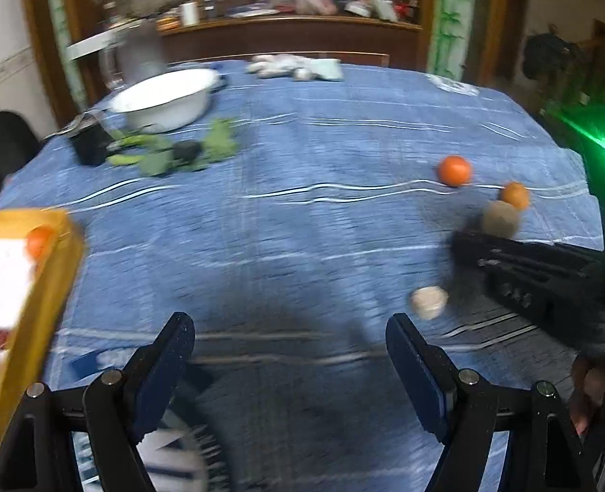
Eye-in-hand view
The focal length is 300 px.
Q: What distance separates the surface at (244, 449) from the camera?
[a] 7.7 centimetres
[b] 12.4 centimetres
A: b
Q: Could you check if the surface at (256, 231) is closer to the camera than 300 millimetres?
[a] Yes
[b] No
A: a
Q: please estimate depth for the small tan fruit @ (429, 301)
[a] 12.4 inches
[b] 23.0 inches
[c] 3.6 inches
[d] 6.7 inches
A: d
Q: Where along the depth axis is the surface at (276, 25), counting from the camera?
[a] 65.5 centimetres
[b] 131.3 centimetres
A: a
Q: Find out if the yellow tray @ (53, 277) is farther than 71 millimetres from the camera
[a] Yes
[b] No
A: a
